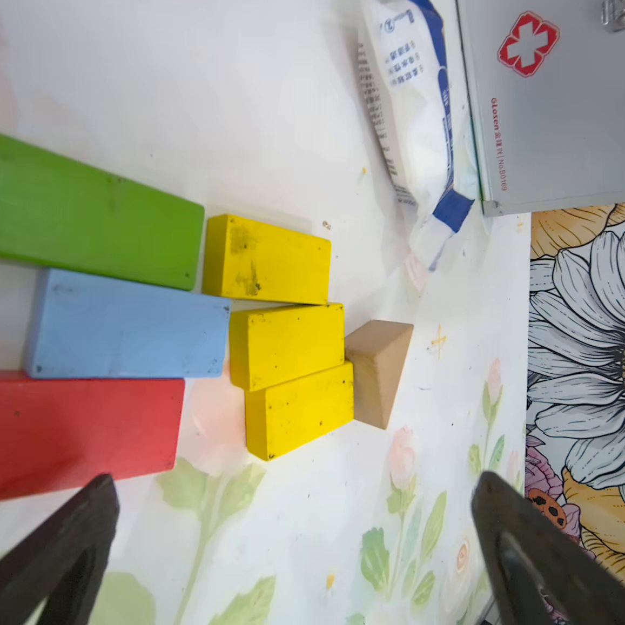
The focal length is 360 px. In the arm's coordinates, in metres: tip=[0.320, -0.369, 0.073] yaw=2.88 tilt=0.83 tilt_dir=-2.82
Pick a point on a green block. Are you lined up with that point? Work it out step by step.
Green block: pixel (68, 216)
Spot straight below the gripper: (184, 419)
Gap right in the picture ≈ -0.039 m
Gap up in the picture ≈ 0.070 m
Picture right, in the arm's axes = (cos(yaw), sin(yaw)) = (cos(2.88), sin(2.88)) = (-0.966, 0.259)
Picture up, in the arm's axes = (-sin(yaw), cos(yaw)) = (-0.259, -0.966)
Move = gap right · picture right + gap up · picture up = -0.039 · (-0.966, 0.259) + 0.070 · (-0.259, -0.966) = (0.020, -0.078) m
New position = tip + move = (0.320, -0.369) + (0.020, -0.078) = (0.340, -0.447) m
Length of the move = √(0.020² + (-0.078)²) = 0.081 m
Lined up (within 0.02 m)? 0.081 ≥ 0.02, so no
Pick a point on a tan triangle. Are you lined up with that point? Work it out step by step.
Tan triangle: pixel (377, 344)
Spot straight below the gripper: (184, 419)
Gap right in the picture ≈ 0.100 m
Gap up in the picture ≈ 0.017 m
Picture right, in the arm's axes = (cos(yaw), sin(yaw)) = (cos(2.88), sin(2.88)) = (-0.966, 0.259)
Picture up, in the arm's axes = (-sin(yaw), cos(yaw)) = (-0.259, -0.966)
Move = gap right · picture right + gap up · picture up = 0.100 · (-0.966, 0.259) + 0.017 · (-0.259, -0.966) = (-0.101, 0.009) m
New position = tip + move = (0.320, -0.369) + (-0.101, 0.009) = (0.219, -0.360) m
Length of the move = √((-0.101)² + 0.009²) = 0.101 m
Lined up (within 0.02 m)? 0.101 ≥ 0.02, so no
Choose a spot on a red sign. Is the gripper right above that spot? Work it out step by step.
Red sign: pixel (532, 38)
Spot straight below the gripper: (184, 419)
Gap right in the picture ≈ 0.260 m
Gap up in the picture ≈ 0.219 m
Picture right, in the arm's axes = (cos(yaw), sin(yaw)) = (cos(2.88), sin(2.88)) = (-0.966, 0.259)
Picture up, in the arm's axes = (-sin(yaw), cos(yaw)) = (-0.259, -0.966)
Move = gap right · picture right + gap up · picture up = 0.260 · (-0.966, 0.259) + 0.219 · (-0.259, -0.966) = (-0.308, -0.144) m
New position = tip + move = (0.320, -0.369) + (-0.308, -0.144) = (0.012, -0.513) m
Length of the move = √((-0.308)² + (-0.144)²) = 0.340 m
Lined up (within 0.02 m)? 0.340 ≥ 0.02, so no
